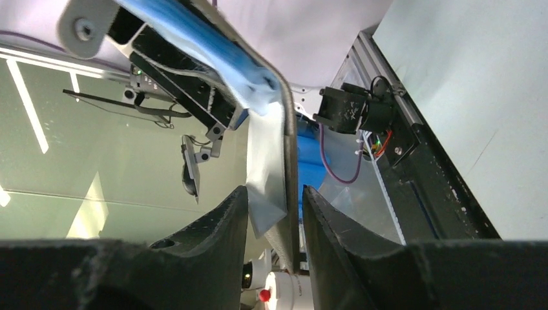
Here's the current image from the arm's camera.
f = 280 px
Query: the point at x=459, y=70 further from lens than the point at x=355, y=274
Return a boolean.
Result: true
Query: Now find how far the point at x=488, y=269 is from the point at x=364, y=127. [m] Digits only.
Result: 0.522
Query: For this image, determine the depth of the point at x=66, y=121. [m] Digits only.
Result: 1.108
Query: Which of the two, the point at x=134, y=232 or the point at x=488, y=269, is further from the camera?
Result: point at x=134, y=232
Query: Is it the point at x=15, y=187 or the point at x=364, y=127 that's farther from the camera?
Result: point at x=15, y=187
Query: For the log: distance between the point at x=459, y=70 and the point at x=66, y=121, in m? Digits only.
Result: 1.319
